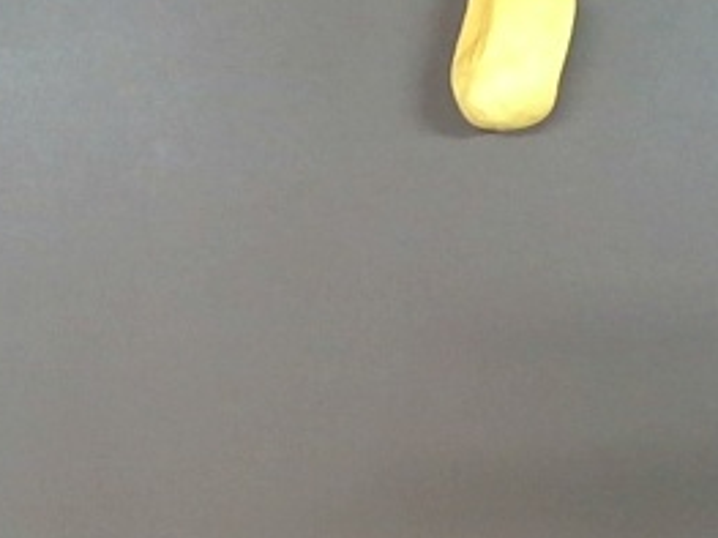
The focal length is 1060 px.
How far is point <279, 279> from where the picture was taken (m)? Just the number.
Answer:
0.621
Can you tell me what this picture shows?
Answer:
A smooth yellow object with a rounded end is partly visible at the top of an otherwise empty grey surface.
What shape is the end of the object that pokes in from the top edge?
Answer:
Rounded and blunt
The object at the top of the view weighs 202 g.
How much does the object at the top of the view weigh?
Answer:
It weighs 202 g.
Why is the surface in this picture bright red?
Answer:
It isn't red; it's grey.
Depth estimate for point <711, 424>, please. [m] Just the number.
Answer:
0.638
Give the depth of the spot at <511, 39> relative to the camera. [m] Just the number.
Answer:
0.572
